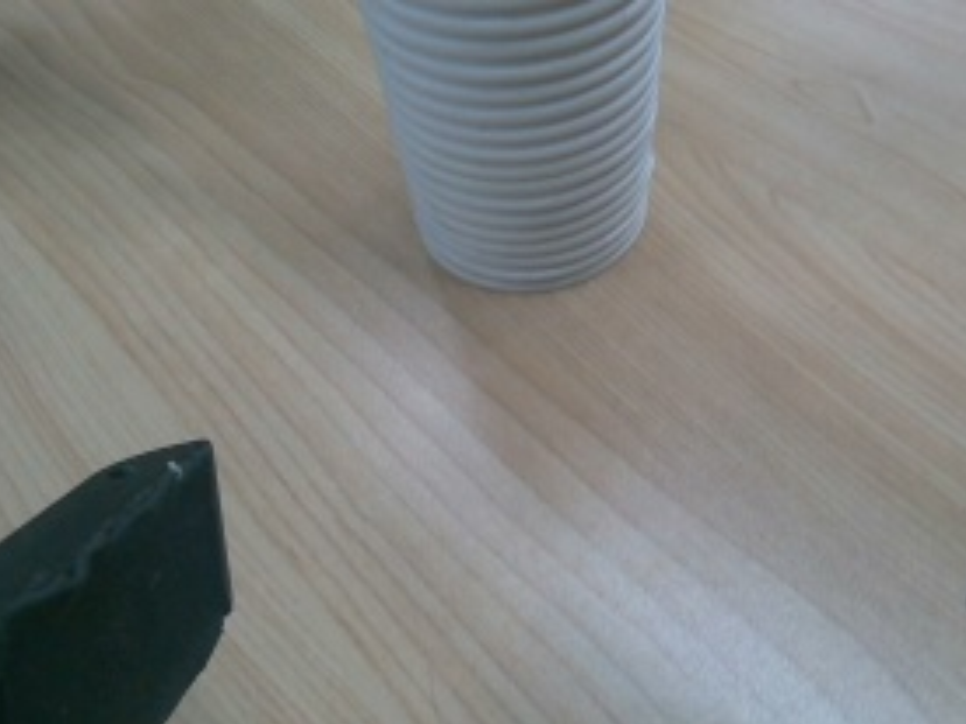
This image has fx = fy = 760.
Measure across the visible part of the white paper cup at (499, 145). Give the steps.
True span ~ 6.7 cm
Edges: (397, 145), (652, 145)
Apparent span = 652 - 397 = 255 px
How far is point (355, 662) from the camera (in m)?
0.169
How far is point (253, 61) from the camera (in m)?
0.295
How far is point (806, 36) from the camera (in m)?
0.279
